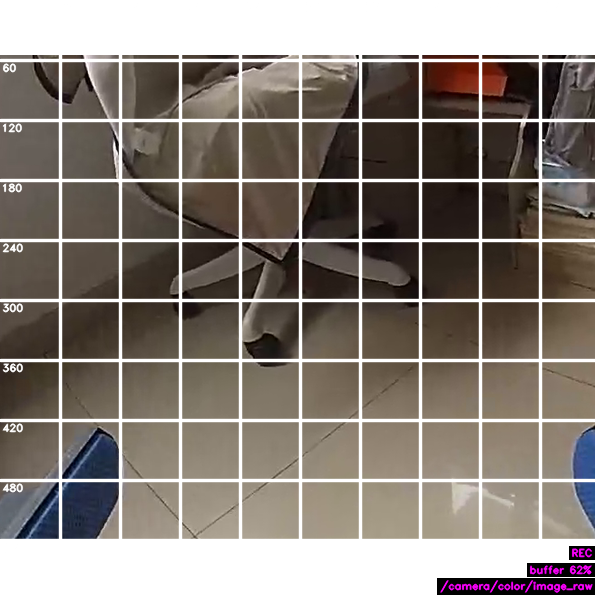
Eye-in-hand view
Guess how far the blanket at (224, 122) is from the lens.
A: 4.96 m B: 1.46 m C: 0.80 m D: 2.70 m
C
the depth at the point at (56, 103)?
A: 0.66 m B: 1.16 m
B
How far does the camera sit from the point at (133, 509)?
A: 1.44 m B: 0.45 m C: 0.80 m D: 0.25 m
C
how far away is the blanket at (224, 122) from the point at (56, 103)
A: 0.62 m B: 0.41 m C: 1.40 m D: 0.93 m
A
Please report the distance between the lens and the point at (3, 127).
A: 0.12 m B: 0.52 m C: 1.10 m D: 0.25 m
C
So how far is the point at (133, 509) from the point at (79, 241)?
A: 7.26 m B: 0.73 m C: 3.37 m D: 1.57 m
B
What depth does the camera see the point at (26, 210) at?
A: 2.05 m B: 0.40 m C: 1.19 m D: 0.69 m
C
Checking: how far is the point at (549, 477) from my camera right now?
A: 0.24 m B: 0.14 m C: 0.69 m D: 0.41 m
C
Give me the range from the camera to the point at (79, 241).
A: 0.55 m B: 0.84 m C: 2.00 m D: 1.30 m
D
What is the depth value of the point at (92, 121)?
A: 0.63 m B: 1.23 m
B
